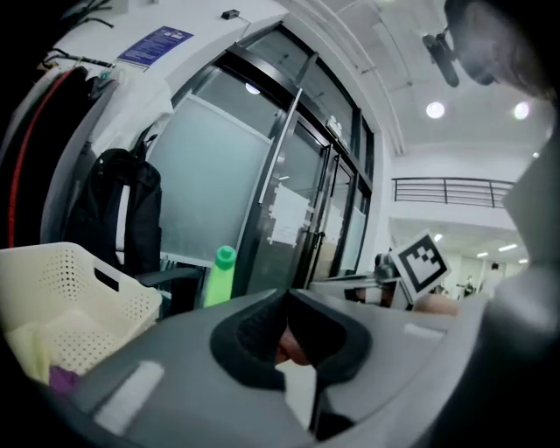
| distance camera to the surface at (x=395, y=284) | 12.2 cm |
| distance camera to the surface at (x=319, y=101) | 172.8 cm |
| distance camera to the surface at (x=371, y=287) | 14.3 cm |
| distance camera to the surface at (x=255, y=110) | 107.9 cm |
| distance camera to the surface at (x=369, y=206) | 281.8 cm |
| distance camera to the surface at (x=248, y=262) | 106.5 cm |
